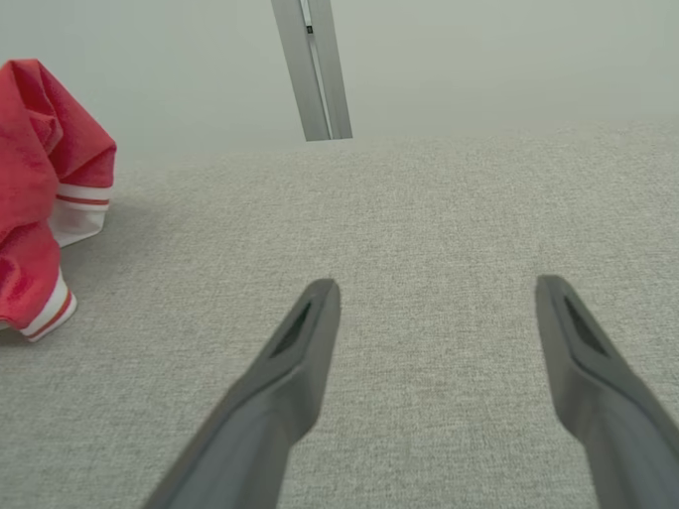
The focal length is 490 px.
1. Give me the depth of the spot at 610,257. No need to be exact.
~10 in
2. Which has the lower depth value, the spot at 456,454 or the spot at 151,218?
the spot at 456,454
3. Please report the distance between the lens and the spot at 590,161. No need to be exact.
~14 in
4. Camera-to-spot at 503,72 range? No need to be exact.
~27 in
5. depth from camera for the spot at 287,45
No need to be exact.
~28 in
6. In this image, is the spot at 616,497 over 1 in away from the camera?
yes
